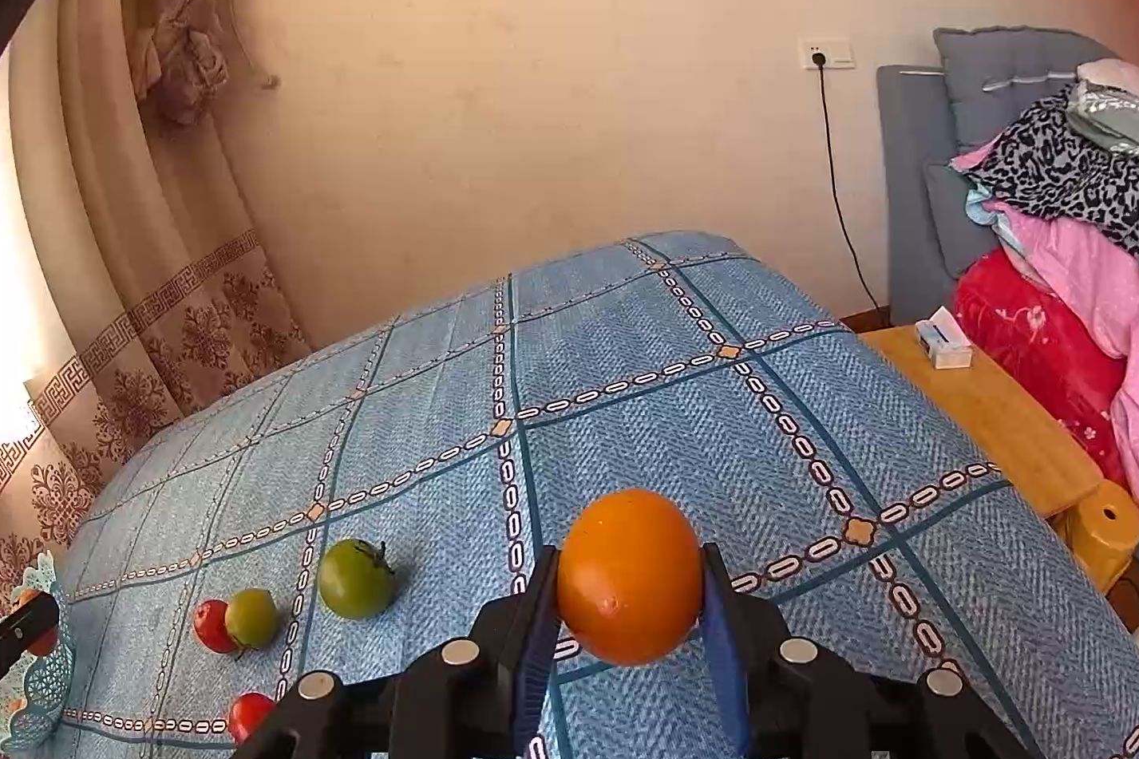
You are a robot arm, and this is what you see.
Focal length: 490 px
Query: The smooth orange fruit at (631, 578) width? Answer in cm.
Result: 3.3cm.
Query: Which is the far one, the blue checked cover or the smooth orange fruit at (631, 578)?
Result: The blue checked cover.
